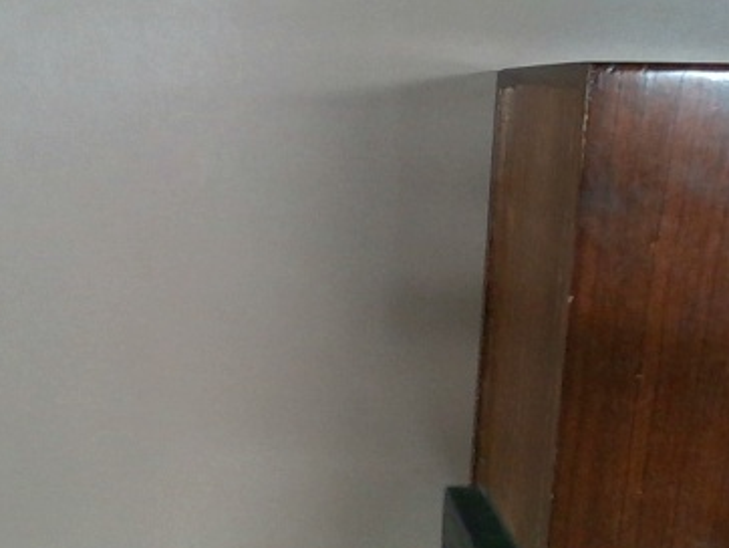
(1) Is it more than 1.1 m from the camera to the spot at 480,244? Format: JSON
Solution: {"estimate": false}
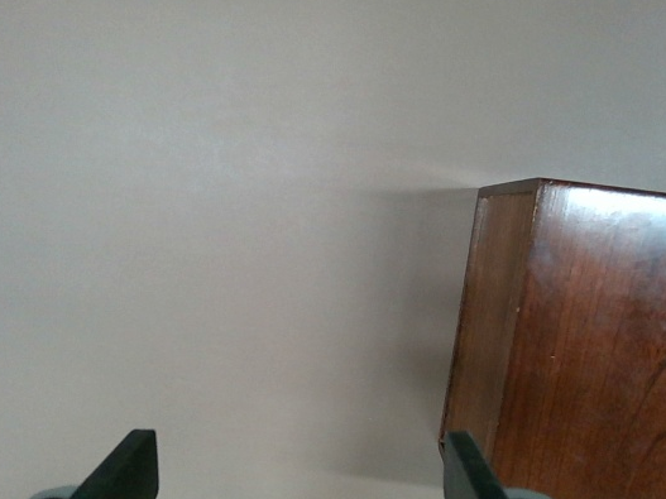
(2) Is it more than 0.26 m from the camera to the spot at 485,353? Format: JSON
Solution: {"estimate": true}
